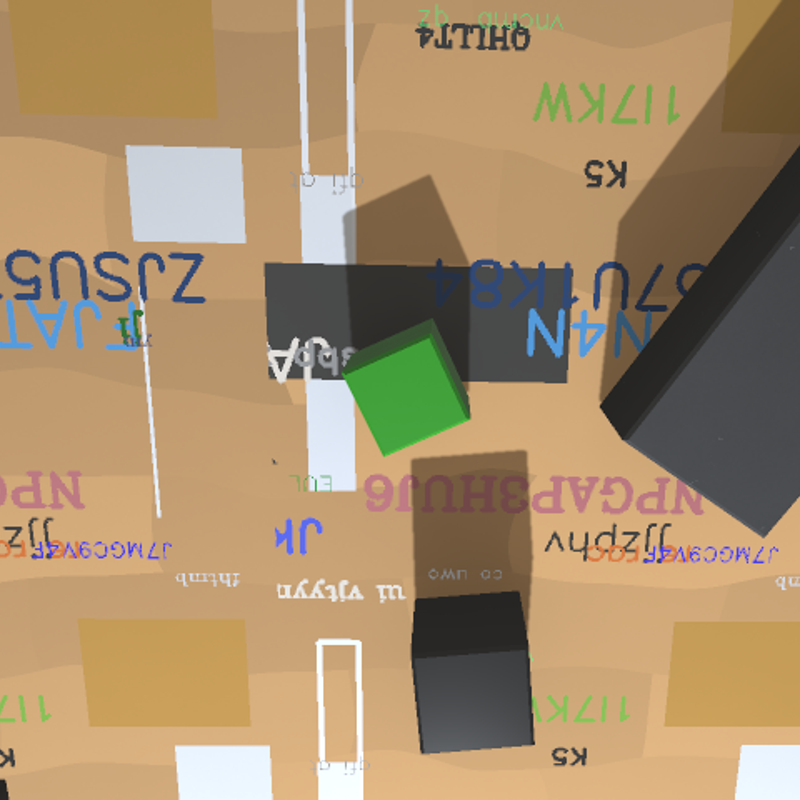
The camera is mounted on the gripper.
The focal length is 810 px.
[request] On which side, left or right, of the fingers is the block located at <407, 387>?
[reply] left
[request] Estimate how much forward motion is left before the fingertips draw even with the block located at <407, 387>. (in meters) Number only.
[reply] 0.117
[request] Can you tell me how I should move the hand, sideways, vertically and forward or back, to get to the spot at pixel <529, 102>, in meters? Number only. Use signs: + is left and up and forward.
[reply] [-0.019, 0.075, 0.142]
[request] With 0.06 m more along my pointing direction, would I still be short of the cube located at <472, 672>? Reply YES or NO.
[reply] YES
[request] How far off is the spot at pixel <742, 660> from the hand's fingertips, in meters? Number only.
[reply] 0.182
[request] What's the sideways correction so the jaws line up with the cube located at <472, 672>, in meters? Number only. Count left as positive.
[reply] -0.005
